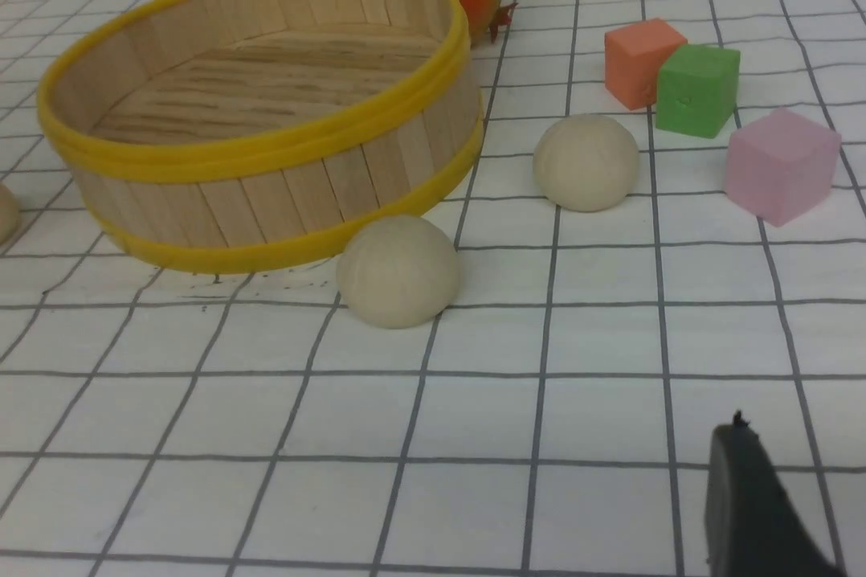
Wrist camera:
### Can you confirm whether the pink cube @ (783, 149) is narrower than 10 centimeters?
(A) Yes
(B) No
A

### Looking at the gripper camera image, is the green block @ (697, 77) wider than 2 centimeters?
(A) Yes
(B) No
A

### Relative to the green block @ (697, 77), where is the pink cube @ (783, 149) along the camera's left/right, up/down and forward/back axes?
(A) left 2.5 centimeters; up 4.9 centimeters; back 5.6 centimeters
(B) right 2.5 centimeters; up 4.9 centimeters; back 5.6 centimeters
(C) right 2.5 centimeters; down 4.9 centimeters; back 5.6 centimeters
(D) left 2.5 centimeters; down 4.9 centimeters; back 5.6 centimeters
C

